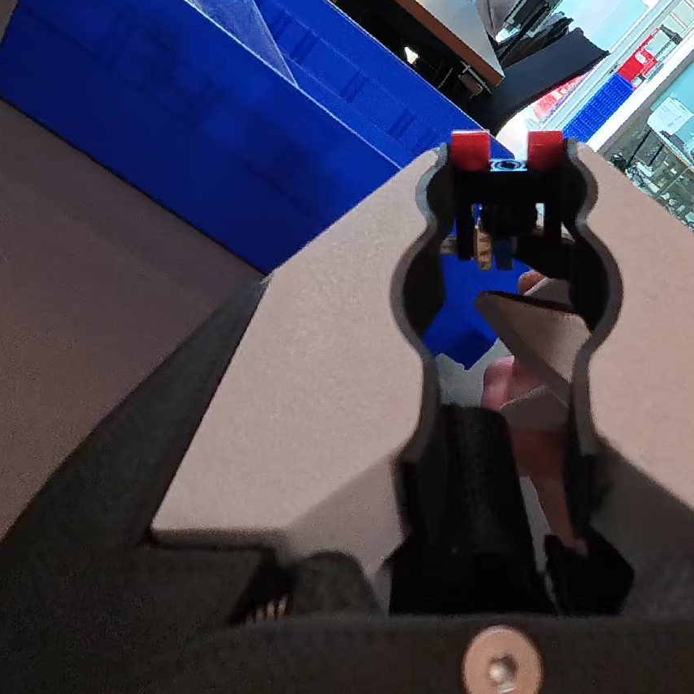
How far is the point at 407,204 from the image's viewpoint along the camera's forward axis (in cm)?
10.9

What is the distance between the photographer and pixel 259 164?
1.105 ft

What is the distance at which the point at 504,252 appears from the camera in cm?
14.6

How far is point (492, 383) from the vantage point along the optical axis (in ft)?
0.864

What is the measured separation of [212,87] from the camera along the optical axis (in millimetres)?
317

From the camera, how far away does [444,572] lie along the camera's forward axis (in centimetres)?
14.6

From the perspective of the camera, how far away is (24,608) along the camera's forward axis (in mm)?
71

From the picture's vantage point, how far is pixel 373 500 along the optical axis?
7.4 centimetres
